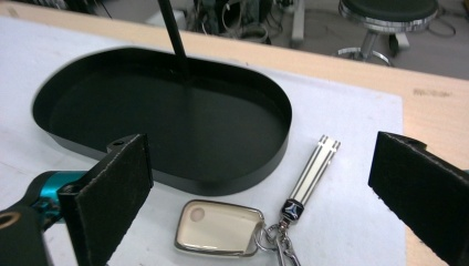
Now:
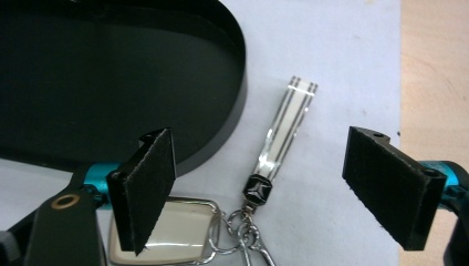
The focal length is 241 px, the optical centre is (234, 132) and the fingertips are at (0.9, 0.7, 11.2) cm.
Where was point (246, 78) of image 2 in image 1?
[289, 132]
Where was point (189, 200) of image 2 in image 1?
[241, 207]
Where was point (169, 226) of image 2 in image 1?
[224, 225]
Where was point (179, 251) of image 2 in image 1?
[229, 244]
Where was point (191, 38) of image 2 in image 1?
[250, 103]
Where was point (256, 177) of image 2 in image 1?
[292, 201]
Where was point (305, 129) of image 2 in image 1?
[330, 174]
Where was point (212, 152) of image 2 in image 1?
[259, 180]
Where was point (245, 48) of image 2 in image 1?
[291, 111]
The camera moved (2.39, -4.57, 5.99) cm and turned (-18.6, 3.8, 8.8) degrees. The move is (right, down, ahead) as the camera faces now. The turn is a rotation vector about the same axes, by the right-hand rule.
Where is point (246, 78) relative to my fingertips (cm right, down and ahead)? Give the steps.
Match in image 1: (289, 132)
Lens distortion: small
Without the rotation = (289, 132) rotated by (18.6, -3.8, -8.8) degrees = (268, 44)
Shift in y = 44 - 78 = -34 px
Pixels from centre = 44 - 132 = -88 px
Depth = (focal length * move down - pixels from centre * move ahead) / shift = (241 * (-4.57) - (-88) * 5.99) / (-34) = (-1101.37 - (-527.12)) / (-34) = -574.25 / (-34) = 16.9 cm
Right of the camera = (x - centre x) * depth / focal length = (246 - 234) * 16.9 / 241 = 0.8 cm
Down from the camera = (y - centre y) * depth / focal length = (78 - 132) * 16.9 / 241 = -3.8 cm
Offset = (right, down, depth) - fingertips = (0.8, -3.8, 16.9) - (0.9, 0.7, 11.2) = (-0.1, -4.5, 5.7) cm
Is that point where the fingertips would close? no
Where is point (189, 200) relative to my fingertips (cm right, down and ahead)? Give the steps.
Match in image 1: (241, 207)
Lens distortion: small
Without the rotation = (241, 207) rotated by (18.6, -3.8, -8.8) degrees = (230, 126)
Shift in y = 126 - 200 = -74 px
Pixels from centre = 126 - 132 = -6 px
Depth = (focal length * move down - pixels from centre * move ahead) / shift = (241 * (-4.57) - (-6) * 5.99) / (-74) = (-1101.37 - (-35.94)) / (-74) = -1065.43 / (-74) = 14.4 cm
Right of the camera = (x - centre x) * depth / focal length = (189 - 234) * 14.4 / 241 = -2.7 cm
Down from the camera = (y - centre y) * depth / focal length = (200 - 132) * 14.4 / 241 = 4.1 cm
Offset = (right, down, depth) - fingertips = (-2.7, 4.1, 14.4) - (0.9, 0.7, 11.2) = (-3.6, 3.4, 3.2) cm
Is that point where the fingertips would close? no
